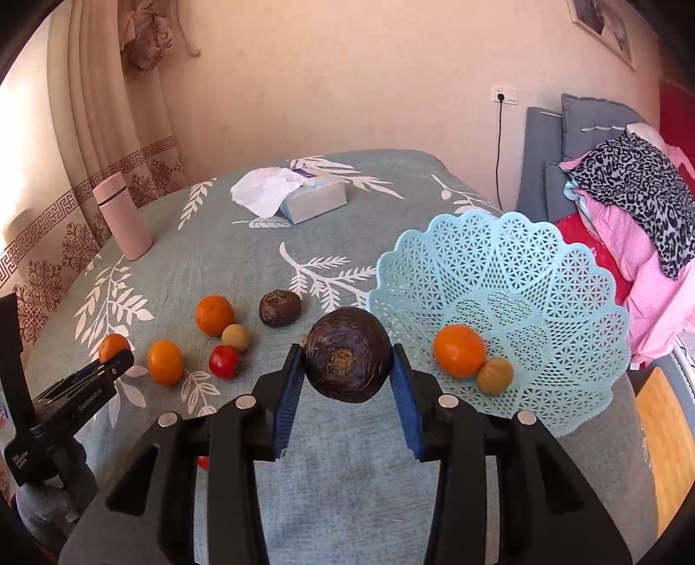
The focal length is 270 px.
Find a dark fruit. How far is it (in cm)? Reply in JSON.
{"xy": [346, 353], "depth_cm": 10.6}
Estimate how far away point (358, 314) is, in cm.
11.5
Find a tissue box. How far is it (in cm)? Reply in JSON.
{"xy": [322, 193], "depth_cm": 36.3}
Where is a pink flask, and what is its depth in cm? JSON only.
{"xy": [131, 220], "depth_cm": 35.1}
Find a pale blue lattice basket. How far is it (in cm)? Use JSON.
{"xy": [537, 297], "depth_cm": 20.9}
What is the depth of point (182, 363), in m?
0.203
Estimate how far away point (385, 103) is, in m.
0.916
